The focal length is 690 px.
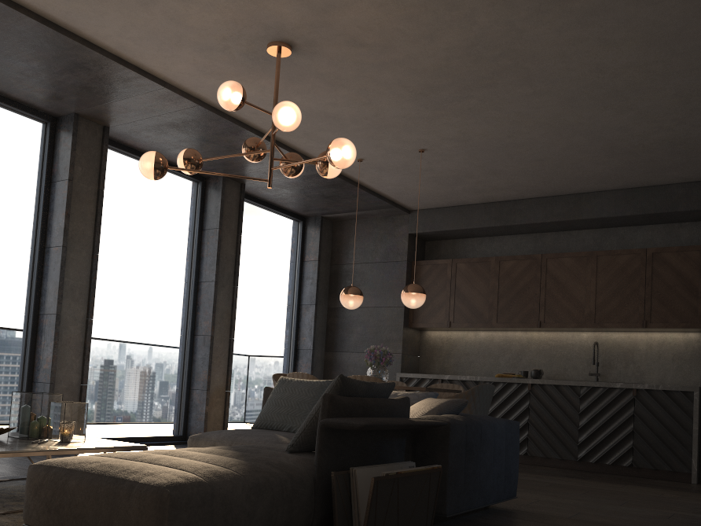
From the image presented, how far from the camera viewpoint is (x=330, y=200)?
8651 mm

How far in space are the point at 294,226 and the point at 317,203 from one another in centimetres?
73

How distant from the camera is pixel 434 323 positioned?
8.76m

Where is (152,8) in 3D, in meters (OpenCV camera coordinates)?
(-1.27, -1.61, 4.62)

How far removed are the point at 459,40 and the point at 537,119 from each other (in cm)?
149

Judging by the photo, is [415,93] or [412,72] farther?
[415,93]

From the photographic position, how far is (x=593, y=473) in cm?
703

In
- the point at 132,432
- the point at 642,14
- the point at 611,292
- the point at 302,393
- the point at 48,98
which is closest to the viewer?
the point at 642,14

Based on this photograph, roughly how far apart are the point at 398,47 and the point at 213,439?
9.66 feet

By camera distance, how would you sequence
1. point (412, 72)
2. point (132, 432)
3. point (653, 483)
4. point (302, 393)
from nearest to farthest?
point (302, 393) → point (412, 72) → point (653, 483) → point (132, 432)

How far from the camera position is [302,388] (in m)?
4.98

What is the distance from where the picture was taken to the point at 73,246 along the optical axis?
6.21m

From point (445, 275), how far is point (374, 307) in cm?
103

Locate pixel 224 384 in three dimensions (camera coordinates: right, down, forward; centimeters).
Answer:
(-143, 136, 772)

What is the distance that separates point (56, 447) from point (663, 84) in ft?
15.6

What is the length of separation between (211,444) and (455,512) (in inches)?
68.4

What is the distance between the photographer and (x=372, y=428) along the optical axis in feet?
9.99

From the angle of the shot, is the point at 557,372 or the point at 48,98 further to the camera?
the point at 557,372

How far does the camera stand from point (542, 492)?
17.4 feet

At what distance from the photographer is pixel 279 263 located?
29.9 ft

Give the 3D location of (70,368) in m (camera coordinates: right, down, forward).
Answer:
(-2.50, 0.94, 6.08)

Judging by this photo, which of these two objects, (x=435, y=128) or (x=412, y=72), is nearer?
(x=412, y=72)

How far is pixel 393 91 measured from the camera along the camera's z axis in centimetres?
563
